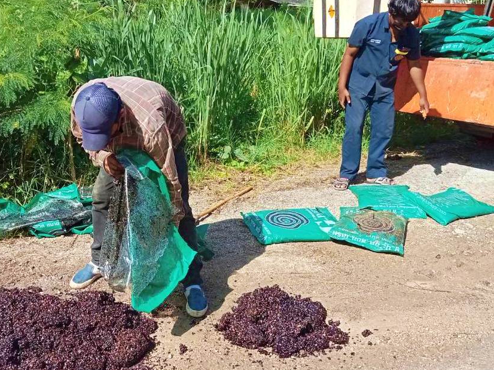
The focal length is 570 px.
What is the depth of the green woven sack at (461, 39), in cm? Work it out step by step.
Edge pixels: (443, 39), (483, 40)
Actual size ~ 38.1 cm
Apparent size = sqrt((483 - 443)**2 + (40 - 39)**2) = 40 px
Depth = focal length * actual size / apparent size = 570 * 38.1 / 40 = 542.9 cm
